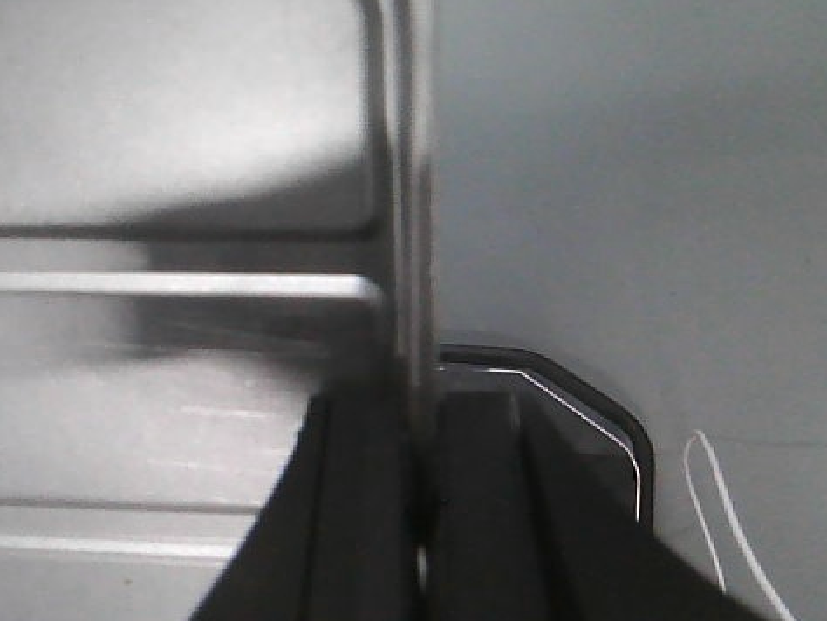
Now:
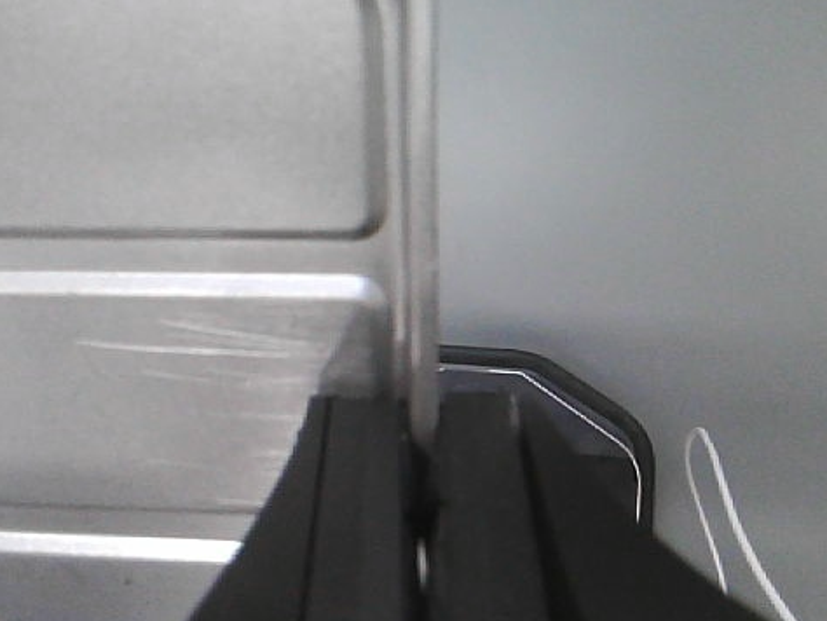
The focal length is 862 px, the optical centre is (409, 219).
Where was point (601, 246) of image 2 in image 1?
[595, 250]
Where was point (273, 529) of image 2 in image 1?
on the gripper
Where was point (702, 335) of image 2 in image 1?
[696, 340]
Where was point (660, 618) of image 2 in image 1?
on the gripper
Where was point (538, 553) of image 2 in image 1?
on the gripper
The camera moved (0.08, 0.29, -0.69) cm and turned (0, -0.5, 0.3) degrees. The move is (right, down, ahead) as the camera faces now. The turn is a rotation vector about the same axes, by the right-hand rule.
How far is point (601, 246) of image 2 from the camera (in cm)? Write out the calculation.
Same point in image 1: (595, 250)
Lens distortion: small
With the camera's turn undone = (595, 250) rotated by (0, 0.5, -0.3) degrees = (603, 249)
Disparity in y = 249 - 246 = 3 px, too small to triangulate
Depth by eye ~ 95.9 cm
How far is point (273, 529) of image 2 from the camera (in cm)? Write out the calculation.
Same point in image 1: it moves with the camera, so can't triangulate
Depth by eye ~ 8.4 cm
